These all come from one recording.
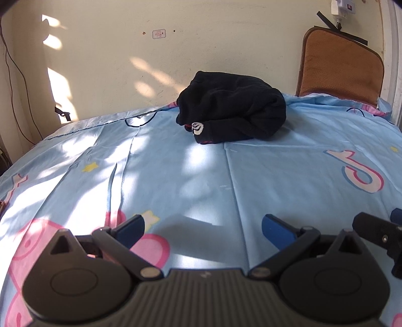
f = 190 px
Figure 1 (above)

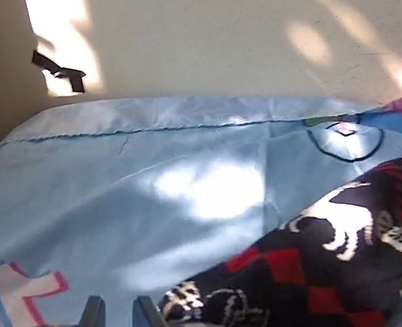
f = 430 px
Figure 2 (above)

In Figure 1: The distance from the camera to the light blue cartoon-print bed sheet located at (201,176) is 22cm.
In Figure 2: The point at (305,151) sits 39cm from the camera.
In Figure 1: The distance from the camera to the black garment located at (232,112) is 27cm.
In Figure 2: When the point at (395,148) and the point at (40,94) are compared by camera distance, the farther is the point at (40,94).
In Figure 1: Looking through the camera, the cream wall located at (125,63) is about 40cm away.
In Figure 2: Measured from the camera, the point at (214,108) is 47cm away.
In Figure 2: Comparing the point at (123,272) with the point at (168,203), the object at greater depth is the point at (168,203).
